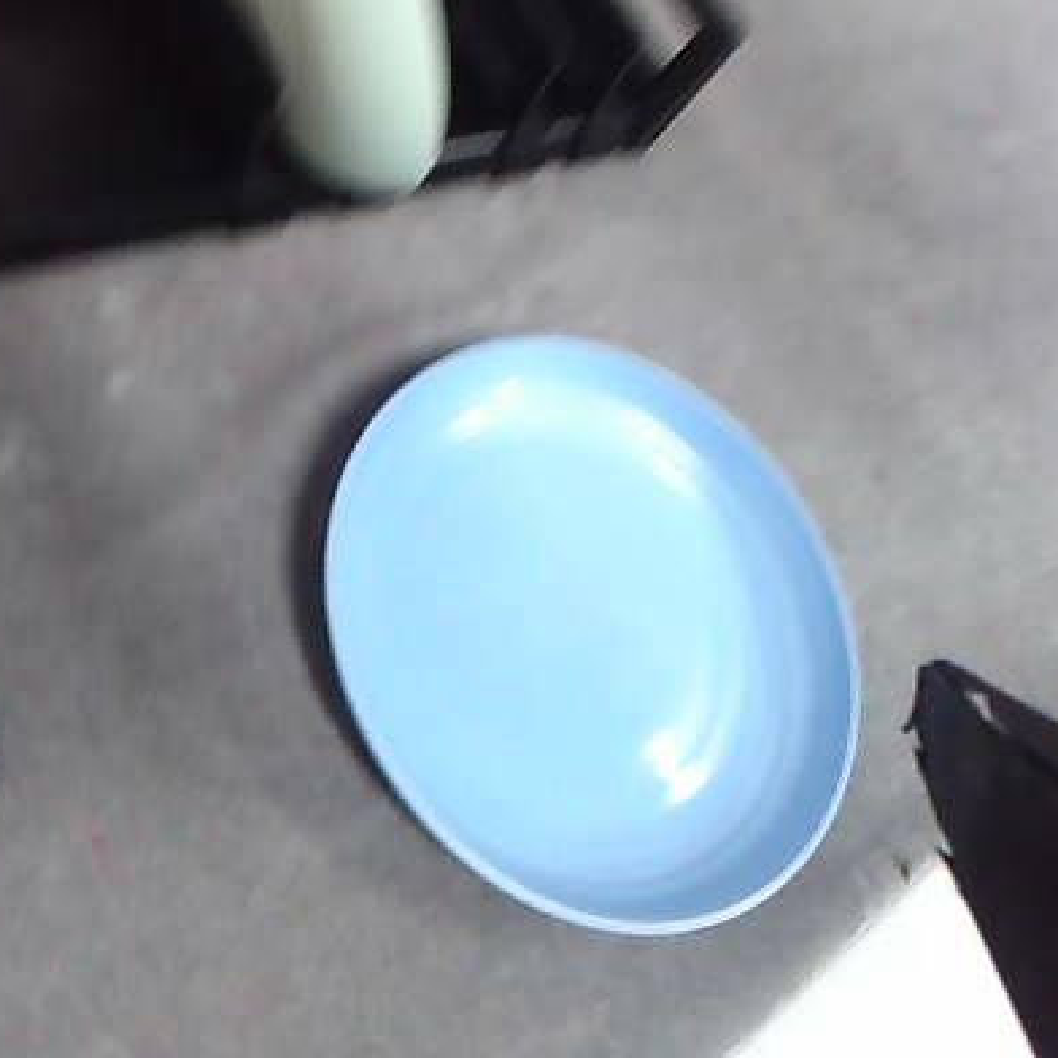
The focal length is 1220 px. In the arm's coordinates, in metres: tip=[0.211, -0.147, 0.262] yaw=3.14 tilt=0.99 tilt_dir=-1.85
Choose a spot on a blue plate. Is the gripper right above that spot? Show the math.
Blue plate: at (589, 627)
Where the gripper would land: (91, 1016)
Error right in the image ≈ 0.147 m
Error up in the image ≈ 0.126 m
Image right, in the arm's axes = (cos(yaw), sin(yaw)) = (cos(3.14), sin(3.14)) = (-1.000, 0.002)
Image up, in the arm's axes = (-sin(yaw), cos(yaw)) = (-0.002, -1.000)
Move = error right · image right + error up · image up = 0.147 · (-1.000, 0.002) + 0.126 · (-0.002, -1.000) = (-0.147, -0.126) m
New position = tip + move = (0.211, -0.147) + (-0.147, -0.126) = (0.064, -0.273) m
Length of the move = √((-0.147)² + (-0.126)²) = 0.194 m
Lined up (within 0.02 m)? 0.194 ≥ 0.02, so no
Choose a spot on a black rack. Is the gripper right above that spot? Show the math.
Black rack: at (49, 112)
Where the gripper would land: (91, 1016)
Error right in the image ≈ -0.061 m
Error up in the image ≈ 0.278 m
Image right, in the arm's axes = (cos(yaw), sin(yaw)) = (cos(3.14), sin(3.14)) = (-1.000, 0.002)
Image up, in the arm's axes = (-sin(yaw), cos(yaw)) = (-0.002, -1.000)
Move = error right · image right + error up · image up = -0.061 · (-1.000, 0.002) + 0.278 · (-0.002, -1.000) = (0.060, -0.278) m
New position = tip + move = (0.211, -0.147) + (0.060, -0.278) = (0.271, -0.425) m
Length of the move = √(0.060² + (-0.278)²) = 0.284 m
Lined up (within 0.02 m)? 0.284 ≥ 0.02, so no
